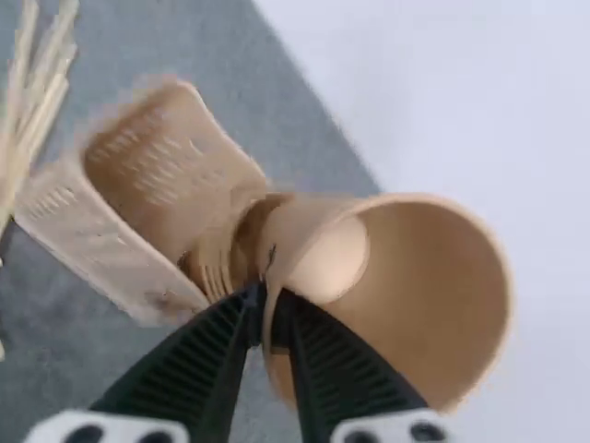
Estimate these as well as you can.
point x=362, y=385 depth (centimetres): 8.9
point x=509, y=93 depth estimate (centimetres): 41.9
point x=504, y=17 z distance from camera (centimetres): 36.8
which nearer point x=33, y=250 vs point x=291, y=165: point x=33, y=250
point x=161, y=33 range from camera (centimetres): 36.0
point x=560, y=29 camera distance (centimetres): 35.7
